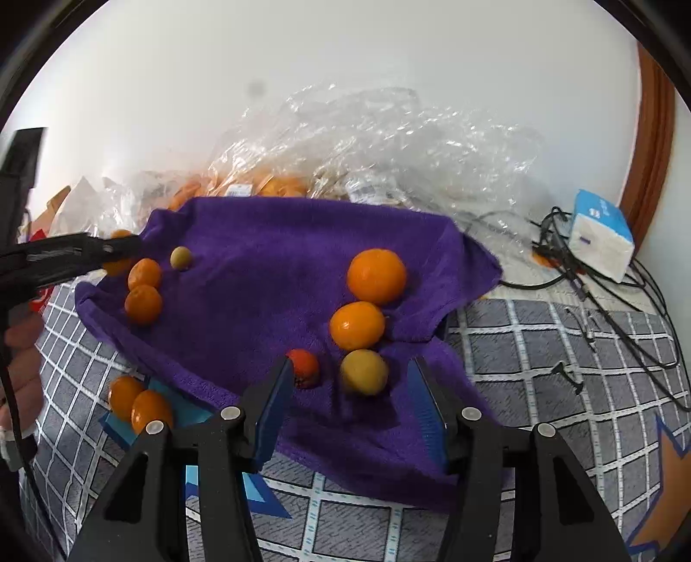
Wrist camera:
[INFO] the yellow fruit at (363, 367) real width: 2.7 cm.
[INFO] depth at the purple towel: 21.3 cm.
